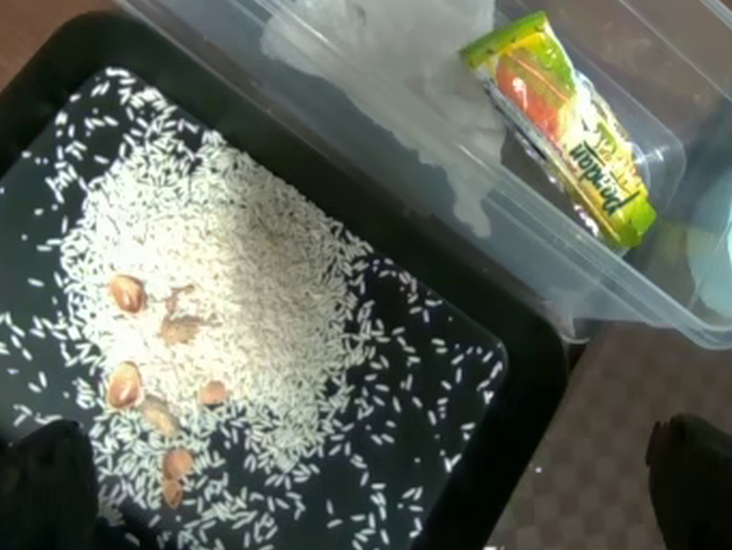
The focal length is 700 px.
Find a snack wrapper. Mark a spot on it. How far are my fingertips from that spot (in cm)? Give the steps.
Where the fingertips would meet: pixel (361, 455), depth: about 9.5 cm
Snack wrapper: pixel (557, 110), depth: about 36.1 cm
Ahead = object depth - fingertip depth = 36.1 - 9.5 = 26.6 cm
Right of the fingertips: about 9.9 cm
Down from the fingertips: about -8.4 cm
Distance = sqrt(ahead^2 + right^2 + down^2) = sqrt(26.6^2 + 9.9^2 + (-8.4)^2) = 29.6 cm
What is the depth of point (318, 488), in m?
0.317
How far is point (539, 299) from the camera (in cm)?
35.7
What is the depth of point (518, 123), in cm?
36.0
